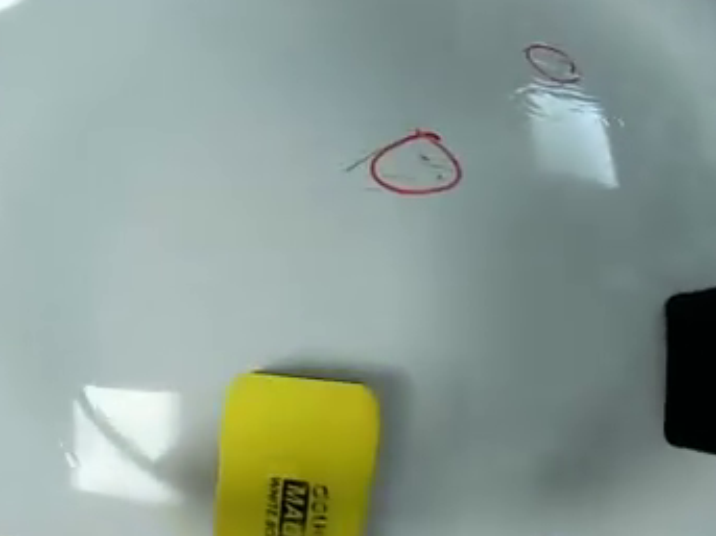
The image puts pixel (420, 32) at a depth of 7.8 inches.
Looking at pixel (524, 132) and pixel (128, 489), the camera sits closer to pixel (128, 489).
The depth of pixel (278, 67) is 7.3 inches.
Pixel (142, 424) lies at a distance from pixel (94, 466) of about 1.2 inches.
